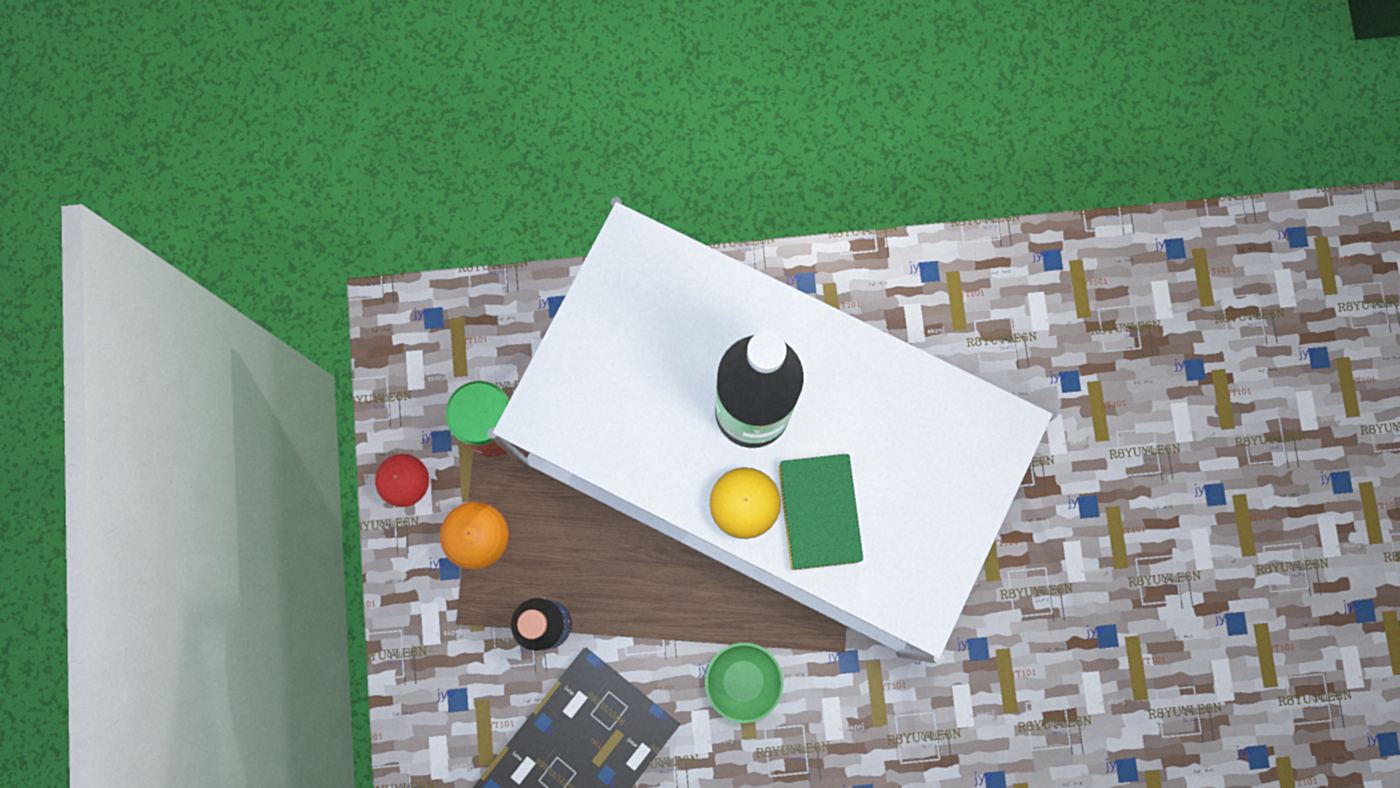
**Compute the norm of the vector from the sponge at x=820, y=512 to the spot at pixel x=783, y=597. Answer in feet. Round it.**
Approx. 1ft

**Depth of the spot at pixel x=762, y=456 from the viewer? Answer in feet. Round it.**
Approx. 4ft

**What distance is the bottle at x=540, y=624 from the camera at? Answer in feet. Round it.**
Approx. 5ft

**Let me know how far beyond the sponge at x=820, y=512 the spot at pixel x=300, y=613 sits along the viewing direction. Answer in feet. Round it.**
Approx. 2ft

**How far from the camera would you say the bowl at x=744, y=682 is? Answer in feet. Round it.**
Approx. 5ft

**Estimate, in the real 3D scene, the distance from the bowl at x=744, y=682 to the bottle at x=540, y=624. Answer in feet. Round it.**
Approx. 1ft

